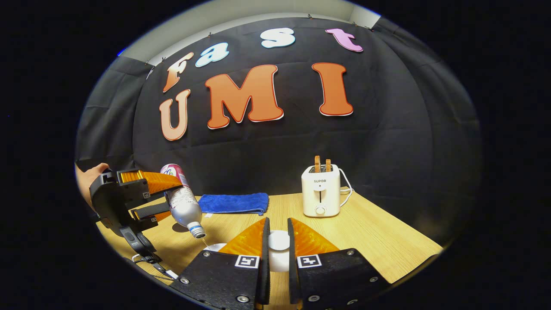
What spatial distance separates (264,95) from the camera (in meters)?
0.540

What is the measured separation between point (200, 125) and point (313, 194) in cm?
62.4

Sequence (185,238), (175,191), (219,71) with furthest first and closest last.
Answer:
(219,71) > (185,238) > (175,191)

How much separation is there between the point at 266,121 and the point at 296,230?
0.529 metres

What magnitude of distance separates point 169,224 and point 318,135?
0.762 metres

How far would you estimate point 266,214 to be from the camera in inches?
18.89

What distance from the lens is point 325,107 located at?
1.708 ft

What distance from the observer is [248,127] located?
1.910 ft

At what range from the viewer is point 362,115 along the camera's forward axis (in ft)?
1.638

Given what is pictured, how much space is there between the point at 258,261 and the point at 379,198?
0.721 metres

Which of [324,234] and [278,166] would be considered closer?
[324,234]

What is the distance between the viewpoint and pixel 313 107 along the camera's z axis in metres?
0.533

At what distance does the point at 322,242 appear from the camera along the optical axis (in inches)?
3.35

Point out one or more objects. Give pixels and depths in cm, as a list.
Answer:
- white toaster [320, 196]: 38.0 cm
- white teacup lid [279, 241]: 9.9 cm

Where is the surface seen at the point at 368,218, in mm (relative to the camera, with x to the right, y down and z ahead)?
(283, 205, 310)

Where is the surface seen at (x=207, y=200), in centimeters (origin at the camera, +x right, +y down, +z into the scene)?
(-33.0, 22.7, 57.3)

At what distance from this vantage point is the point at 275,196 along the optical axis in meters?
0.644

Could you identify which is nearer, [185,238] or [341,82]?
[185,238]
